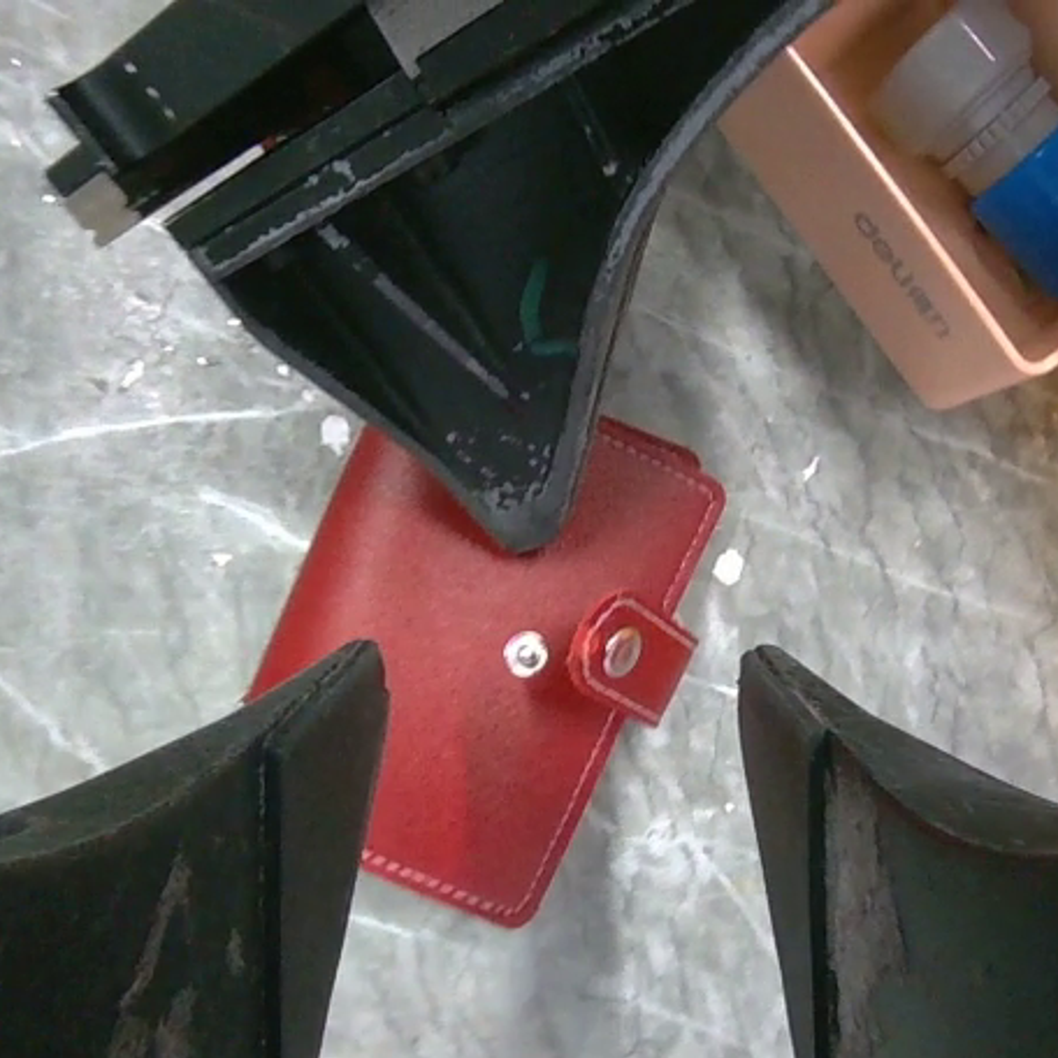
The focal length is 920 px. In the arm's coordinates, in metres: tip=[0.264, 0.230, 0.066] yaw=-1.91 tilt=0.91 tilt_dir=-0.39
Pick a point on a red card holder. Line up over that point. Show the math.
Red card holder: at (523, 660)
Where the gripper would land: (570, 643)
Gap right in the image: about -0.009 m
Gap up in the image: about -0.005 m
Image right, in the arm's axes = (cos(yaw), sin(yaw)) = (cos(-1.91), sin(-1.91)) = (-0.333, -0.943)
Image up, in the arm's axes = (-sin(yaw), cos(yaw)) = (0.943, -0.333)
Move = gap right * image right + gap up * image up = -0.009 * (-0.333, -0.943) + (-0.005) * (0.943, -0.333) = (-0.002, 0.010) m
Goal = tip + move = (0.264, 0.230) + (-0.002, 0.010) = (0.262, 0.240) m
Length of the move = sqrt((-0.002)^2 + 0.010^2) = 0.010 m
Lined up before the move (within 0.02 m)? 0.010 < 0.02, so yes
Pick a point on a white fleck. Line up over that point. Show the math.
White fleck: at (729, 567)
Where the gripper would land: (570, 643)
Gap right in the image: about 0.038 m
Gap up in the image: about 0.015 m
Image right, in the arm's axes = (cos(yaw), sin(yaw)) = (cos(-1.91), sin(-1.91)) = (-0.333, -0.943)
Image up, in the arm's axes = (-sin(yaw), cos(yaw)) = (0.943, -0.333)
Move = gap right * image right + gap up * image up = 0.038 * (-0.333, -0.943) + 0.015 * (0.943, -0.333) = (0.001, -0.041) m
Goal = tip + move = (0.264, 0.230) + (0.001, -0.041) = (0.265, 0.189) m
Length of the move = sqrt(0.001^2 + (-0.041)^2) = 0.041 m
Lined up before the move (within 0.02 m)? 0.041 >= 0.02, so no
